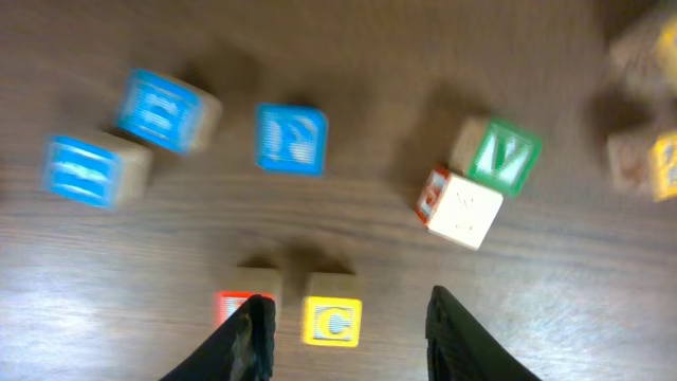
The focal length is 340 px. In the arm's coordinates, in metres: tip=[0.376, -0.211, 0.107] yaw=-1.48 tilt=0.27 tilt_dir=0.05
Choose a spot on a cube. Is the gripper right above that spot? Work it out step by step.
Cube: pixel (292, 125)
Going straight down, the gripper lands at: (335, 212)
Gap right in the picture ≈ -0.020 m
Gap up in the picture ≈ 0.051 m
Picture right, in the arm's axes = (cos(yaw), sin(yaw)) = (cos(-1.48), sin(-1.48)) = (0.091, -0.996)
Picture up, in the arm's axes = (-sin(yaw), cos(yaw)) = (0.996, 0.091)
Move = gap right × picture right + gap up × picture up = -0.020 × (0.091, -0.996) + 0.051 × (0.996, 0.091) = (0.049, 0.025) m
Target = tip + move = (0.376, -0.211) + (0.049, 0.025) = (0.425, -0.186) m
Distance to move = √(0.049² + 0.025²) = 0.055 m
Lined up (within 0.02 m)? 0.055 ≥ 0.02, so no
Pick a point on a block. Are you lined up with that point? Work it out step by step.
Block: pixel (170, 112)
Going straight down, the gripper lands at: (335, 212)
Gap right in the picture ≈ -0.079 m
Gap up in the picture ≈ 0.057 m
Picture right, in the arm's axes = (cos(yaw), sin(yaw)) = (cos(-1.48), sin(-1.48)) = (0.091, -0.996)
Picture up, in the arm's axes = (-sin(yaw), cos(yaw)) = (0.996, 0.091)
Move = gap right × picture right + gap up × picture up = -0.079 × (0.091, -0.996) + 0.057 × (0.996, 0.091) = (0.050, 0.084) m
Target = tip + move = (0.376, -0.211) + (0.050, 0.084) = (0.426, -0.127) m
Distance to move = √(0.050² + 0.084²) = 0.098 m
Lined up (within 0.02 m)? 0.098 ≥ 0.02, so no
